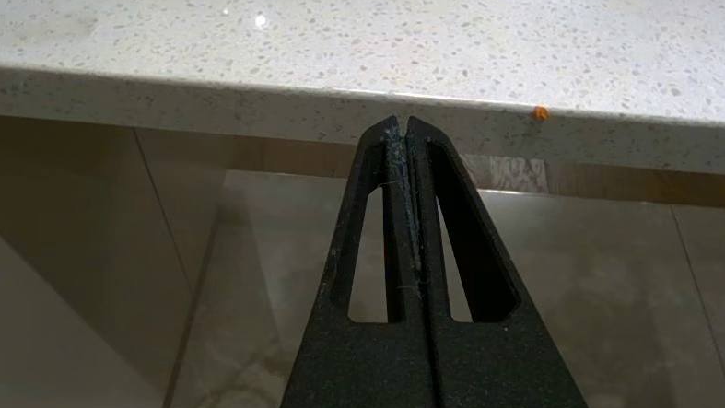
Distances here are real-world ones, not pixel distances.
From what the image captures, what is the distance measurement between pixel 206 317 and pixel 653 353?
850mm

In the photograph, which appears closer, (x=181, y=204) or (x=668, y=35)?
(x=668, y=35)

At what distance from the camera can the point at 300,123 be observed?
0.301 metres

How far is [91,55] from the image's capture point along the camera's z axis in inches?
11.49

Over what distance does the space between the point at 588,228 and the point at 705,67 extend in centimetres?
108.8

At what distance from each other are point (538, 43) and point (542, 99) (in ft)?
0.145

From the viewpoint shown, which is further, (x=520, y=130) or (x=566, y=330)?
(x=566, y=330)

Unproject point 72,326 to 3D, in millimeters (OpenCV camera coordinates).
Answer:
(-293, 124, 609)

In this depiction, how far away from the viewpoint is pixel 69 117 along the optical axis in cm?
31.2

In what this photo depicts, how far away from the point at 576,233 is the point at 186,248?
82.8 cm

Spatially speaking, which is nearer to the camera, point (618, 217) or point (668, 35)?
point (668, 35)

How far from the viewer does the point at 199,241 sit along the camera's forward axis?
1.061 meters

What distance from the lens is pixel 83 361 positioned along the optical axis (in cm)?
64.4

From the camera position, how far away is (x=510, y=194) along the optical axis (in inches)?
54.67

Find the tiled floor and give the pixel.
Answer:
[253,321]

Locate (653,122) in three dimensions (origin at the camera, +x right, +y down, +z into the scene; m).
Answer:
(0.136, -0.038, 0.282)

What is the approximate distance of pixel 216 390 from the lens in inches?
42.34

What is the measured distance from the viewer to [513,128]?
29.1 centimetres
